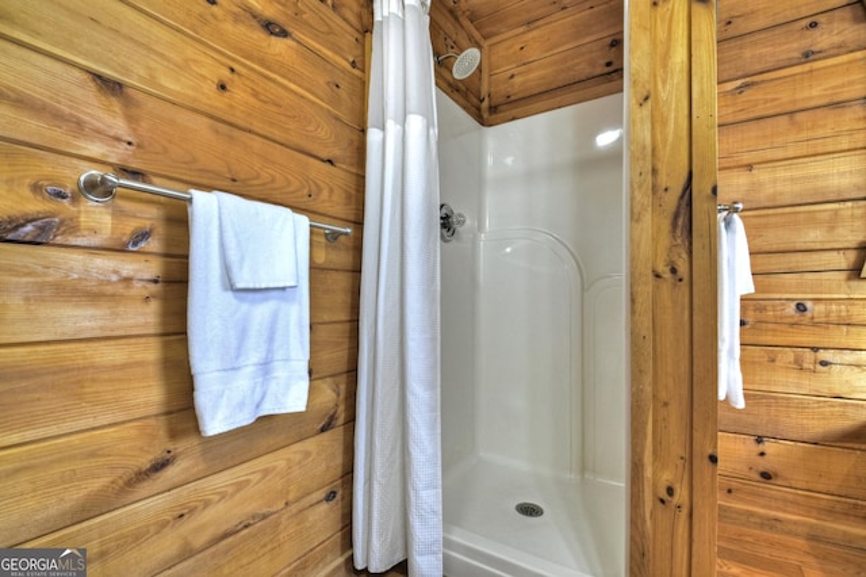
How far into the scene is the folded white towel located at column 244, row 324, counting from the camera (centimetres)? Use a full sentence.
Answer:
The folded white towel located at column 244, row 324 has a depth from the camera of 115.5 centimetres.
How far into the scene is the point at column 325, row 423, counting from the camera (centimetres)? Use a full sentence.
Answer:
The point at column 325, row 423 has a depth from the camera of 150.9 centimetres.
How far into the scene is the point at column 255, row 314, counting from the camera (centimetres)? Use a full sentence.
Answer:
The point at column 255, row 314 has a depth from the camera of 118.2 centimetres.
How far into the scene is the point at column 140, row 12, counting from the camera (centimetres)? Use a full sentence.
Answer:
The point at column 140, row 12 has a depth from the camera of 104.9 centimetres.
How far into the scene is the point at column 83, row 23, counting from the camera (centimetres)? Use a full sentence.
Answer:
The point at column 83, row 23 has a depth from the camera of 96.2 centimetres.
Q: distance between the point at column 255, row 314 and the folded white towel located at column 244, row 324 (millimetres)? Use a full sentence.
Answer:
From the point at column 255, row 314 to the folded white towel located at column 244, row 324 it is 41 millimetres.
